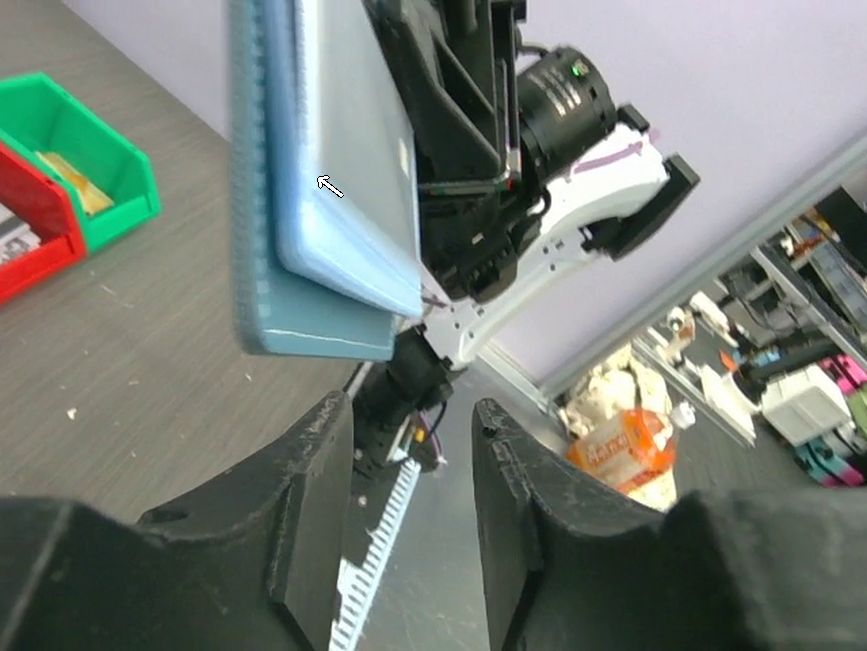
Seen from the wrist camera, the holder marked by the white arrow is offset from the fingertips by 1.1cm left.
